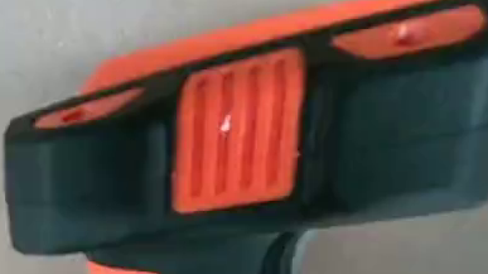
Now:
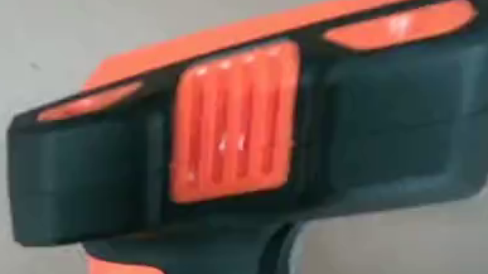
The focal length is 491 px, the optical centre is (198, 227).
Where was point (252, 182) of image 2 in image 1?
moved
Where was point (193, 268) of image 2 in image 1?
moved
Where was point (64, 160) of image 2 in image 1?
moved
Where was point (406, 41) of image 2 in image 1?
moved
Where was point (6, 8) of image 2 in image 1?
out of view
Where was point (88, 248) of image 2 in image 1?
on the gripper
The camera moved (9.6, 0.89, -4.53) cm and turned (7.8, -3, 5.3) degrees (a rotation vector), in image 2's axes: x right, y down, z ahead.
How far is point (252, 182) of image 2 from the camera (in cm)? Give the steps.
Same point in image 1: it moved, so can't triangulate
Depth ≈ 8.5 cm
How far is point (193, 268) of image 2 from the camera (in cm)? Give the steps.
Same point in image 1: it moved, so can't triangulate
Depth ≈ 10.3 cm
